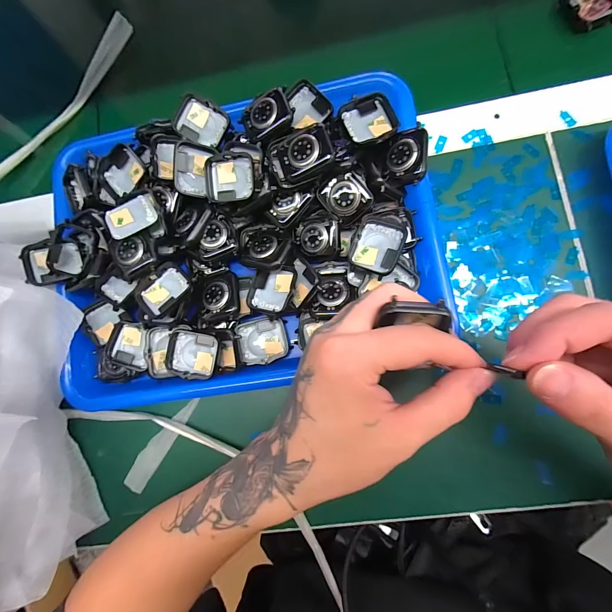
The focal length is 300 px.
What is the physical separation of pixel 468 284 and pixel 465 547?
0.249 metres

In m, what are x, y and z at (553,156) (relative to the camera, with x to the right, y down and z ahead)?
(0.214, -0.130, 0.262)

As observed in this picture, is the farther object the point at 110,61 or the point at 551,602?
the point at 110,61

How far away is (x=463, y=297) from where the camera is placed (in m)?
0.257

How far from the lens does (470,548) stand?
28.6 centimetres

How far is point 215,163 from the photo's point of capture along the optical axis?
9.93 inches

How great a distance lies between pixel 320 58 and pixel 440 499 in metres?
1.082

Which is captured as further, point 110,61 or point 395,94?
point 110,61

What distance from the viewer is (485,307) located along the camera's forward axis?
253mm

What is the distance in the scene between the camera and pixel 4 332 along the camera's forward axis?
0.770 ft

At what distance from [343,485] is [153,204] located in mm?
252

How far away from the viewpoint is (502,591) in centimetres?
27.0

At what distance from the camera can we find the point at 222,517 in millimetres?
168

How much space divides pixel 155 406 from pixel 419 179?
29.4 centimetres

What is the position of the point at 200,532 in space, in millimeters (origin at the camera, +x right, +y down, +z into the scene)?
(-60, 129, 172)

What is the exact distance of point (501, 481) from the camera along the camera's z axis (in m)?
0.240

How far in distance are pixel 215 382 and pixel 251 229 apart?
0.137 m

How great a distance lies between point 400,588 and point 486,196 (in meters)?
0.355

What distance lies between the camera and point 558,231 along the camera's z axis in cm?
25.5

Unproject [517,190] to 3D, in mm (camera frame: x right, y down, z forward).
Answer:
(183, -100, 262)
